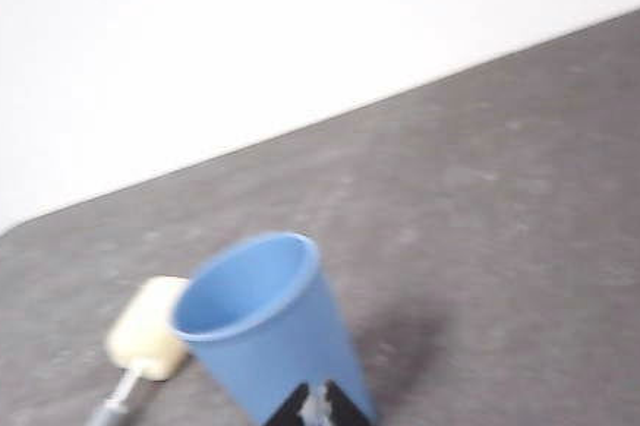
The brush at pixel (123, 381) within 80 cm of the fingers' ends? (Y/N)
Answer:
Y
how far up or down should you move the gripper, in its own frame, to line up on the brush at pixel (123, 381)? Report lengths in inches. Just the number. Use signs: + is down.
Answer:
6.9
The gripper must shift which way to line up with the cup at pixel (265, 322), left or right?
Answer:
left
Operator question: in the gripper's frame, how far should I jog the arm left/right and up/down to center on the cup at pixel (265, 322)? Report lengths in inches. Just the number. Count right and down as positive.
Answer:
-0.9, 2.1
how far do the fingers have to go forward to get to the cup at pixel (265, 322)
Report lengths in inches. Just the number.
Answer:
5.8
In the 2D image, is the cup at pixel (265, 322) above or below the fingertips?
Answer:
above
